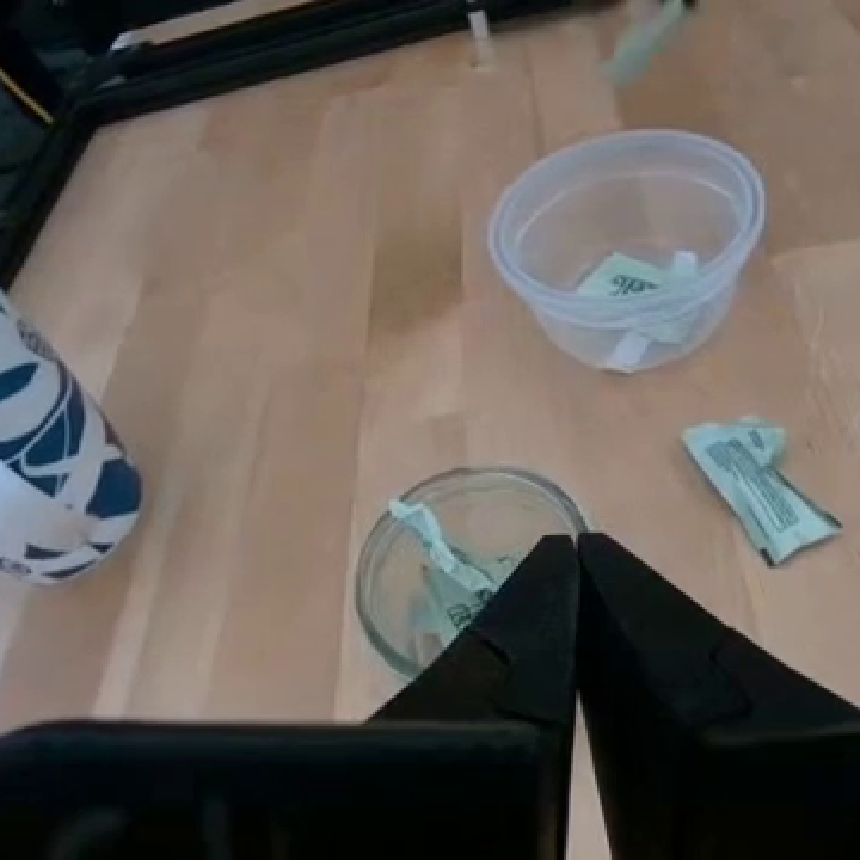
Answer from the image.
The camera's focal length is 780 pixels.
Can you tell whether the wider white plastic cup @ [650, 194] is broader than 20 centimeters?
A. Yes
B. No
B.
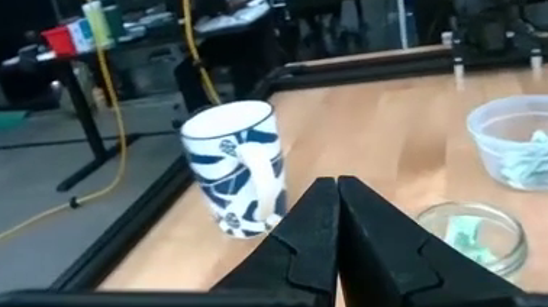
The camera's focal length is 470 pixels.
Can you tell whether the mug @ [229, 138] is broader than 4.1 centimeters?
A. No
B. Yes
B.
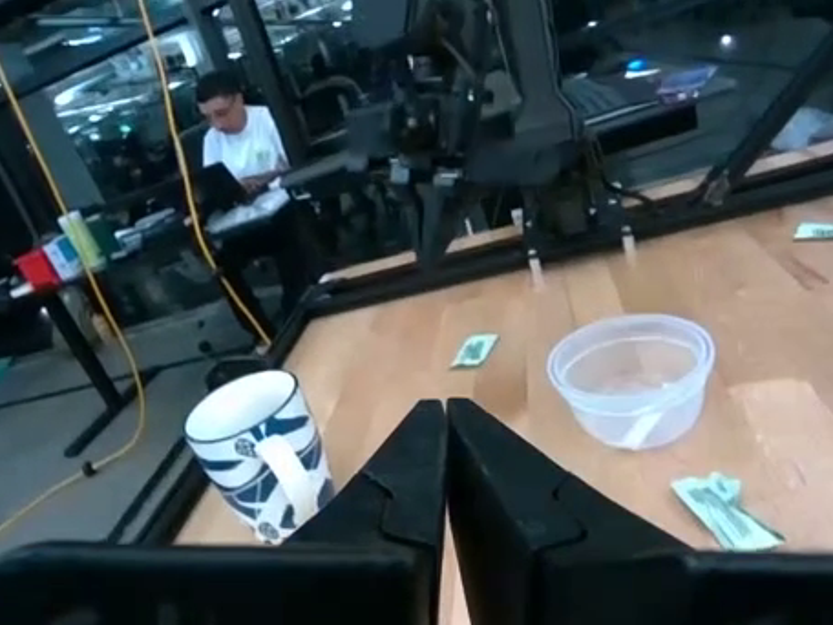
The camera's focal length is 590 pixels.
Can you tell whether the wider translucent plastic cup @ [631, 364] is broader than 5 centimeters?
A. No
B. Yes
B.
